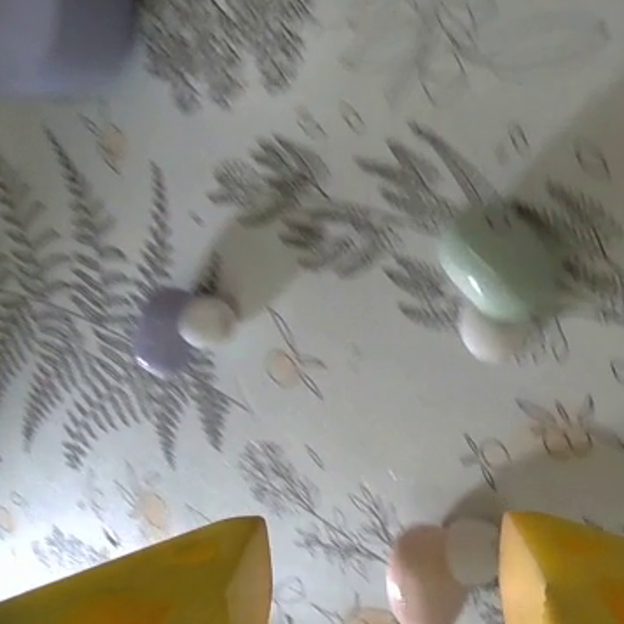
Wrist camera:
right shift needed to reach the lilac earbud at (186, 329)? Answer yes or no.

no

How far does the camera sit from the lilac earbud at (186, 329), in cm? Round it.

about 15 cm

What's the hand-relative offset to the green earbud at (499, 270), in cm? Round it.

right 2 cm; up 3 cm; forward 3 cm

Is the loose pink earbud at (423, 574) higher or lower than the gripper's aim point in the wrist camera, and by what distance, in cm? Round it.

down 3 cm

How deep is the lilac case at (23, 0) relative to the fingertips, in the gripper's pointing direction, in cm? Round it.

about 9 cm

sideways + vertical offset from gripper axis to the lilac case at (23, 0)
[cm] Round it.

left 8 cm; up 7 cm

